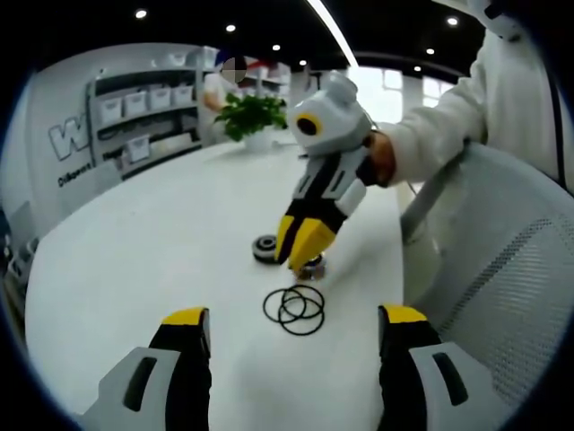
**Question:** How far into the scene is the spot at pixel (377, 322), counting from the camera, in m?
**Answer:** 0.155

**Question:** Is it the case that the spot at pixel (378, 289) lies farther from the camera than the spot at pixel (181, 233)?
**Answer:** No

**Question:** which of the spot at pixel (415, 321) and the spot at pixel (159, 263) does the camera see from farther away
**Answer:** spot at pixel (159, 263)

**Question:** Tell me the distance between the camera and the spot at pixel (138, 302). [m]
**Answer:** 0.167

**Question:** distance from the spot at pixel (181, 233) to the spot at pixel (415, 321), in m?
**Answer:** 0.342

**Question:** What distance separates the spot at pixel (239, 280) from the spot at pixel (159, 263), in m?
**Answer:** 0.138

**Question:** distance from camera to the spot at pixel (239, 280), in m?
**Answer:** 0.212

